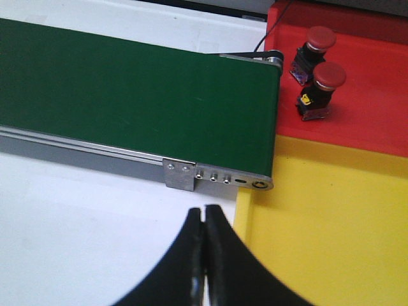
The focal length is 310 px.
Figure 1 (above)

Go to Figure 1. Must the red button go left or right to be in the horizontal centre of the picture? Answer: Left
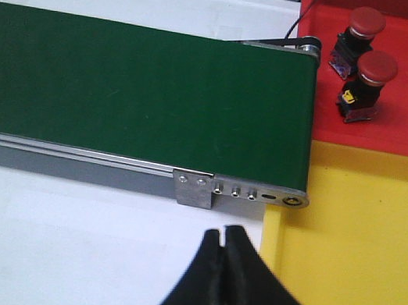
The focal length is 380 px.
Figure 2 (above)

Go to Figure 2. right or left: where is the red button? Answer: Right
